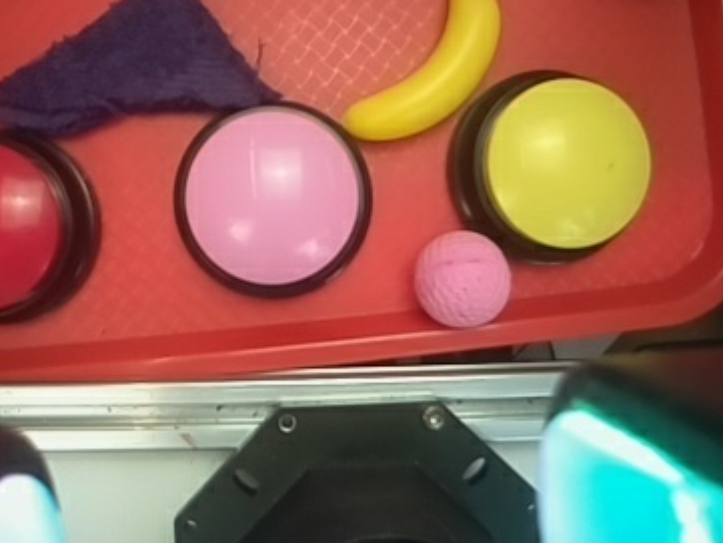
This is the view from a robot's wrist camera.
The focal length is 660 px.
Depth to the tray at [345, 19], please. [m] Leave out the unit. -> 0.295
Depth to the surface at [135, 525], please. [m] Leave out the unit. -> 0.284
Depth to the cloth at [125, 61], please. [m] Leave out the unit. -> 0.274
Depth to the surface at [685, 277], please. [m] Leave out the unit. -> 0.313
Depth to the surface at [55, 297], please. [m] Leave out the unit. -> 0.274
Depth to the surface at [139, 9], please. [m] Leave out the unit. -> 0.274
